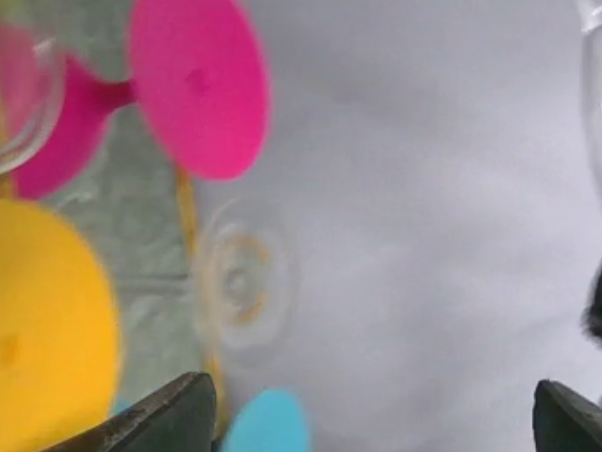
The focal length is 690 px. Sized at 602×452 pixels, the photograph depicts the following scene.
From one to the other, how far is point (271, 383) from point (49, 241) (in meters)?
0.758

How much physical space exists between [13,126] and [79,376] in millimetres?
69

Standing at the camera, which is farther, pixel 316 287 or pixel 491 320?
pixel 316 287

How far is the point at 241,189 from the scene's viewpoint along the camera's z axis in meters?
0.902

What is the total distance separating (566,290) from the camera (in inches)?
29.91

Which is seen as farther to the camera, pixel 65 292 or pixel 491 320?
pixel 491 320

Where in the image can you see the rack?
[182,203]

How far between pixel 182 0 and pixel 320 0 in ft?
2.020

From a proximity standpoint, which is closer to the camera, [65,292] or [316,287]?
[65,292]

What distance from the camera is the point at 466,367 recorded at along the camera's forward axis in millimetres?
813

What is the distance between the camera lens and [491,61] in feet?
2.505

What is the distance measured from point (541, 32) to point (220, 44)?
0.572 m

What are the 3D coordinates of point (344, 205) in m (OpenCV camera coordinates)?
(0.055, -0.025, 0.849)

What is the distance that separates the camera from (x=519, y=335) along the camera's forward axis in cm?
78.5

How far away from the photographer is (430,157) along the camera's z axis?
2.629 feet

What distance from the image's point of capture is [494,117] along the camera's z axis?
76.8 cm

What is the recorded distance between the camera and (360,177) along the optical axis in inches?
32.99

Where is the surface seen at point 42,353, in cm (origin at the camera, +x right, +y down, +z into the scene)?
(-6.8, 3.4, 18.5)
